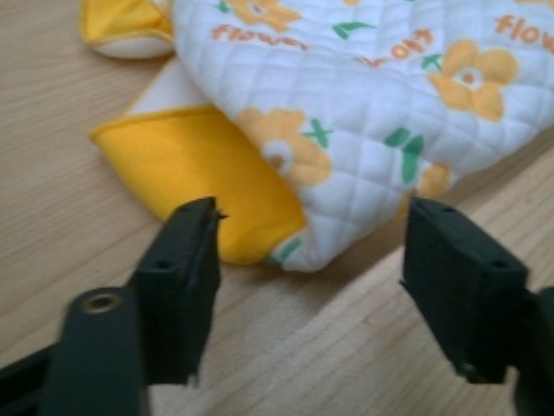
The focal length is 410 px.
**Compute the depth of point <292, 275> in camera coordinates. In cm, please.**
12.8 centimeters or so.

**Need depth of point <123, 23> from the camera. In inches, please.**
The depth is 6.8 inches.

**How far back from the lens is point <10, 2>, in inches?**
It's 7.9 inches away.

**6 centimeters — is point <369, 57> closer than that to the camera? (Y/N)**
N

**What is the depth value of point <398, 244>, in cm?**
The depth is 13.2 centimeters.

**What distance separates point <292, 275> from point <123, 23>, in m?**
Roughly 0.130 meters.

